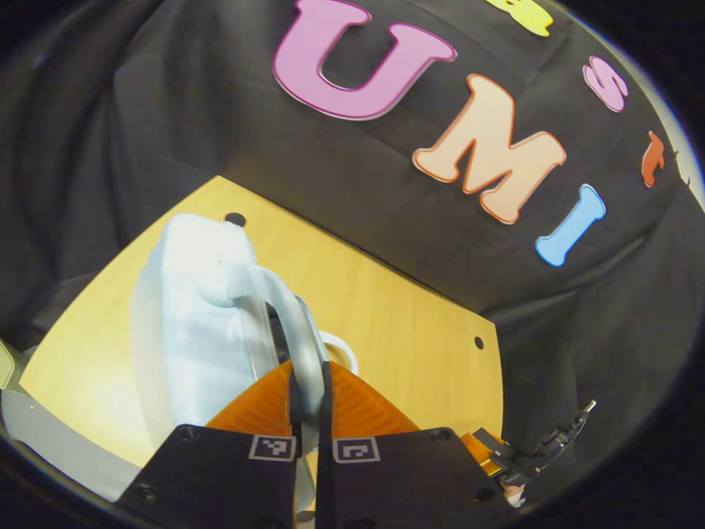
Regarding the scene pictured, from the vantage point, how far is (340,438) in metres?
0.069

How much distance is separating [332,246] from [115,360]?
1.921ft

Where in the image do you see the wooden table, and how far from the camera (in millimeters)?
[392, 319], 646 millimeters

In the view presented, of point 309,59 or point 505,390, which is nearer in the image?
point 309,59

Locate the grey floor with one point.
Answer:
[61, 452]

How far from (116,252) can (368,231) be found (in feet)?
3.056

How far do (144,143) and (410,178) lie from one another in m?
0.732

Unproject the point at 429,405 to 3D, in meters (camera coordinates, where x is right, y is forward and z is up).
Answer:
(0.193, 0.526, -0.373)

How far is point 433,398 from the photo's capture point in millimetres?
546

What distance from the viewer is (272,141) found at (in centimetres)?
52.6

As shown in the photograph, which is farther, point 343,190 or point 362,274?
point 362,274

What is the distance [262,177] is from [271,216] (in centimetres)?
12.0

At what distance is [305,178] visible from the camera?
1.959ft

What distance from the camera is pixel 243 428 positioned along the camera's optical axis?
72 millimetres

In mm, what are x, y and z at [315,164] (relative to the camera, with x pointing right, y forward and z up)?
(-78, 559, 259)

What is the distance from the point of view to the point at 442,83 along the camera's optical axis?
1.216 ft

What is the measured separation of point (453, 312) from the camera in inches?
31.63

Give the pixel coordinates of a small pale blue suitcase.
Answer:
(193, 319)

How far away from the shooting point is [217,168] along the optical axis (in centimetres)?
60.4
